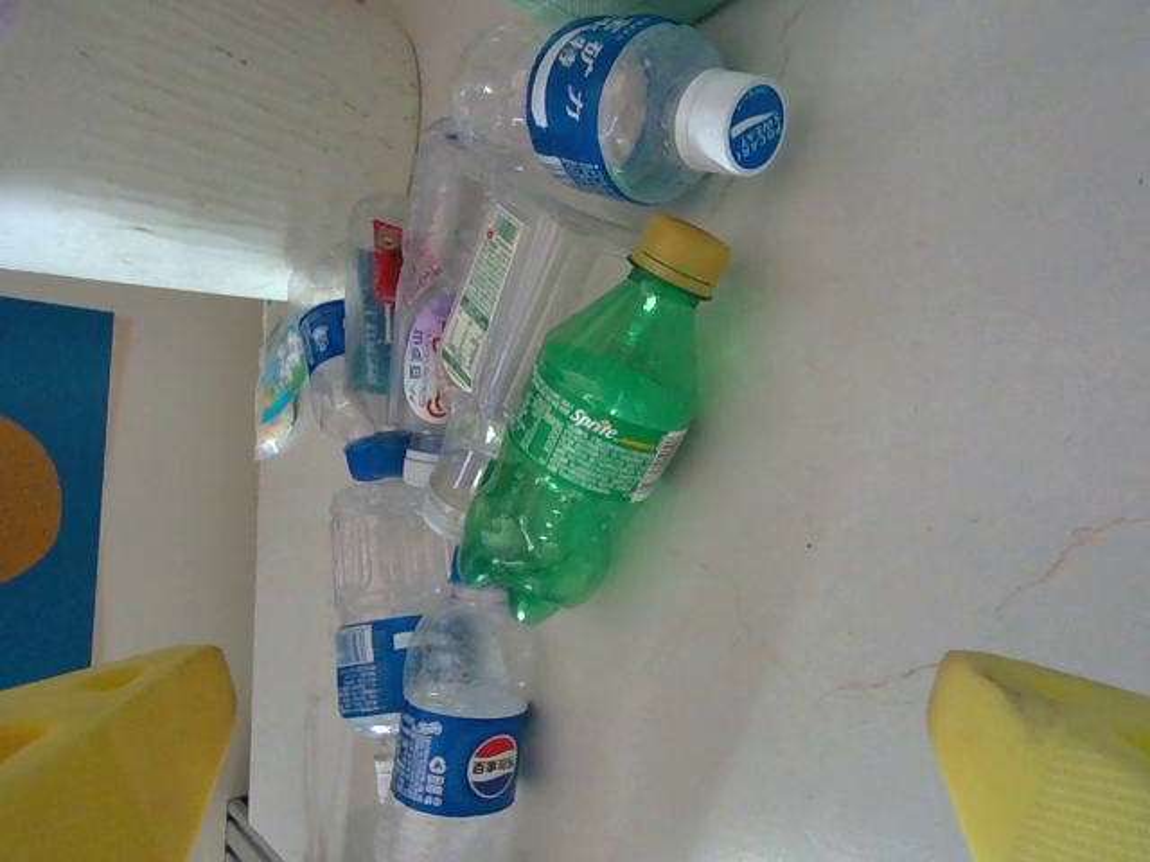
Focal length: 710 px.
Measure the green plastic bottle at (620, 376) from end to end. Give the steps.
True size ≈ 15.2 cm
Edges: (510, 599), (696, 226)
Apparent size = √((696 − 510)² + (599 − 226)²) = 417 px
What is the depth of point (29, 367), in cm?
65.3
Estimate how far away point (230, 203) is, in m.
0.423
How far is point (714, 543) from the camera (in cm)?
25.8
